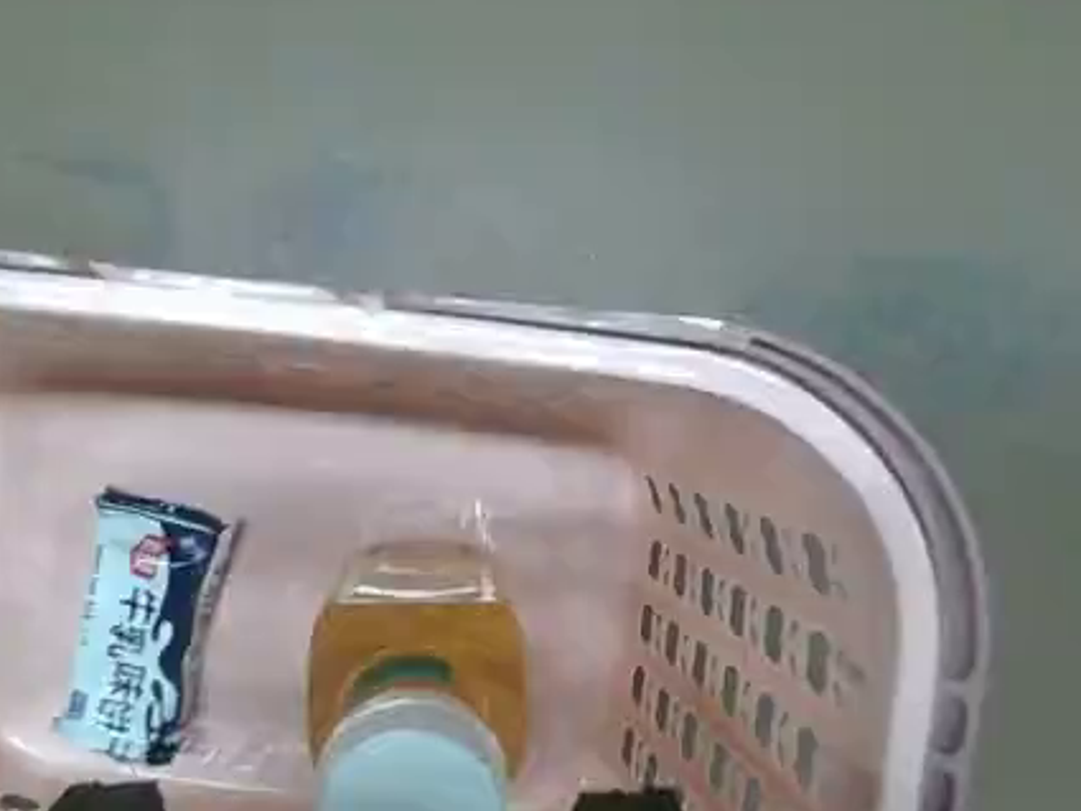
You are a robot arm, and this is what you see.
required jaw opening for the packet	1.6 in
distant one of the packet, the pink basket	the packet
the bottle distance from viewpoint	8.8 in
